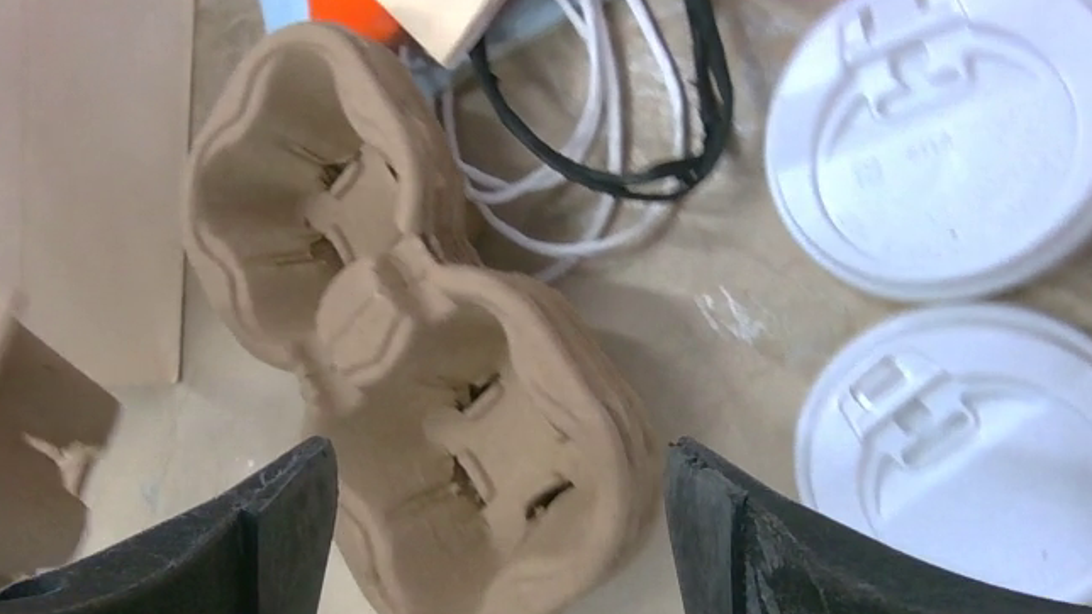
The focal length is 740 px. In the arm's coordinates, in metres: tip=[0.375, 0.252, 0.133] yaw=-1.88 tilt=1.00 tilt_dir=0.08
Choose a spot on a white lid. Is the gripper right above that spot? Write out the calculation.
White lid: at (970, 111)
Spot straight below the gripper: (599, 434)
Offset right in the picture ≈ 0.085 m
Offset up in the picture ≈ 0.081 m
Picture right, in the arm's axes = (cos(yaw), sin(yaw)) = (cos(-1.88), sin(-1.88)) = (-0.304, -0.953)
Picture up, in the arm's axes = (-sin(yaw), cos(yaw)) = (0.953, -0.304)
Move = offset right · picture right + offset up · picture up = 0.085 · (-0.304, -0.953) + 0.081 · (0.953, -0.304) = (0.051, -0.106) m
Target = tip + move = (0.375, 0.252) + (0.051, -0.106) = (0.426, 0.146) m
Distance to move = √(0.051² + (-0.106)²) = 0.118 m
Lined up (within 0.02 m)? 0.118 ≥ 0.02, so no
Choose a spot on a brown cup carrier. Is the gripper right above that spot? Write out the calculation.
Brown cup carrier: at (475, 407)
Spot straight below the gripper: (599, 434)
Offset right in the picture ≈ -0.064 m
Offset up in the picture ≈ 0.004 m
Picture right, in the arm's axes = (cos(yaw), sin(yaw)) = (cos(-1.88), sin(-1.88)) = (-0.304, -0.953)
Picture up, in the arm's axes = (-sin(yaw), cos(yaw)) = (0.953, -0.304)
Move = offset right · picture right + offset up · picture up = -0.064 · (-0.304, -0.953) + 0.004 · (0.953, -0.304) = (0.023, 0.060) m
Target = tip + move = (0.375, 0.252) + (0.023, 0.060) = (0.398, 0.312) m
Distance to move = √(0.023² + 0.060²) = 0.064 m
Lined up (within 0.02 m)? 0.064 ≥ 0.02, so no
